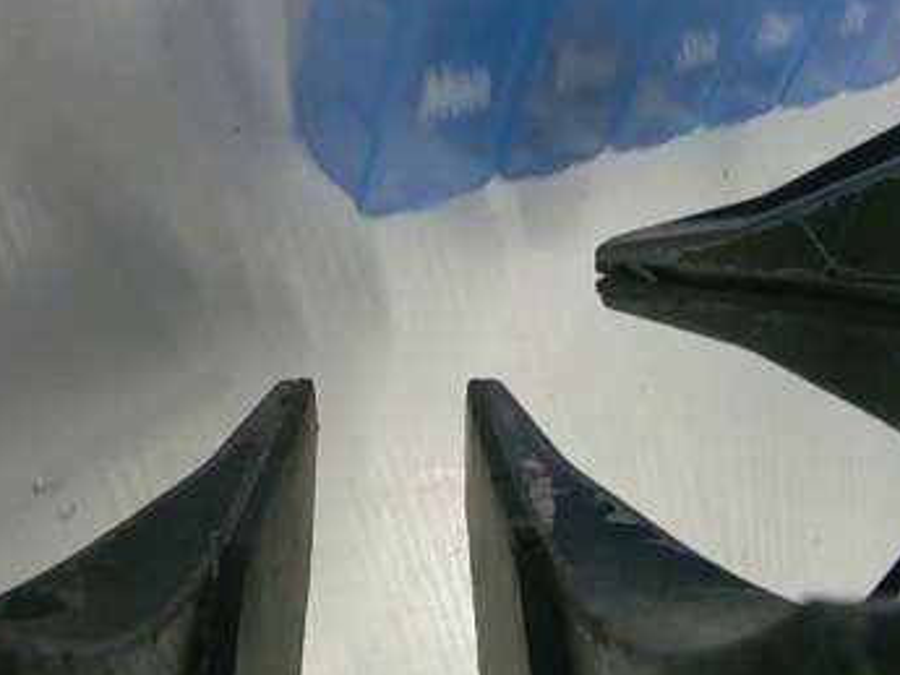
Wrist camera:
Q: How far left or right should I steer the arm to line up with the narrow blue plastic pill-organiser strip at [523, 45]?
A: Right 0.8 inches.
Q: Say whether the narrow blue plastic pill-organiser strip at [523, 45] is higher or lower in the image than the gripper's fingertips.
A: Higher.
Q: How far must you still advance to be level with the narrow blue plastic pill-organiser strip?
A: About 1.4 inches.
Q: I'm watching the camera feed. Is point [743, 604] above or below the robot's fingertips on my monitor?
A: Below.
